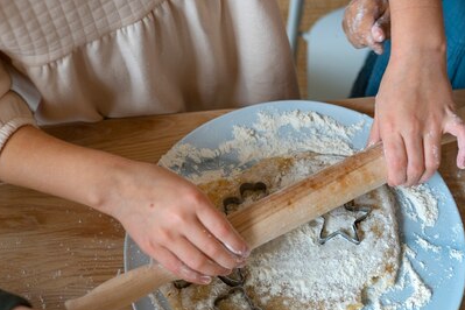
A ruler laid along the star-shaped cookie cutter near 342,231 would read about 5.7 cm.
